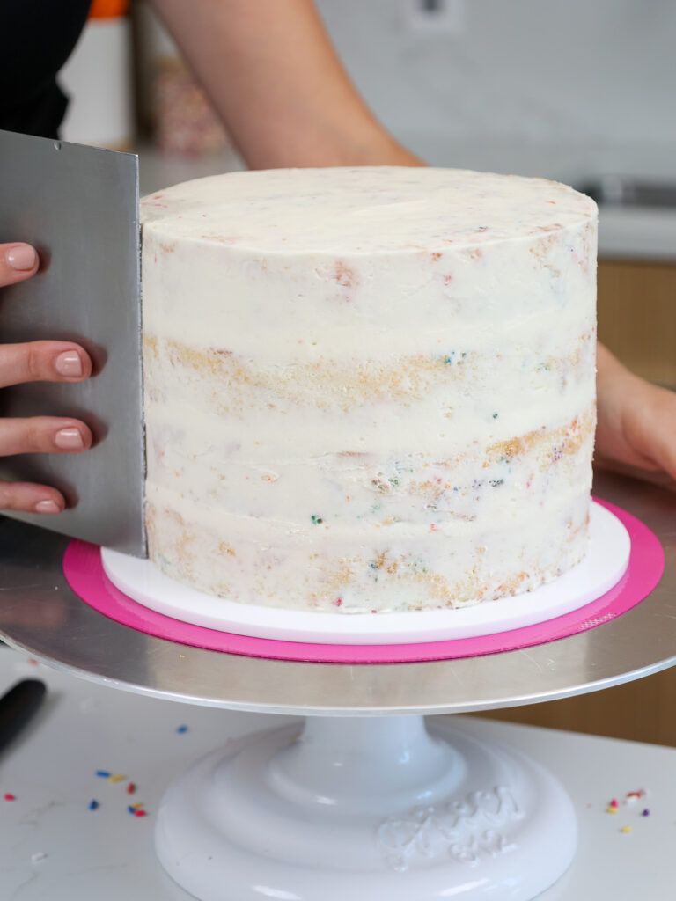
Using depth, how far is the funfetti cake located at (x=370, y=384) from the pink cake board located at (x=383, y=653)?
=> Approx. 10.8 centimeters
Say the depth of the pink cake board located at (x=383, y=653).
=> Approx. 76.3 centimeters
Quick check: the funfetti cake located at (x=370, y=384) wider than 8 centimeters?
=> Yes
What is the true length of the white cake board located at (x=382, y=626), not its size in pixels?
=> Approx. 20.9 centimeters
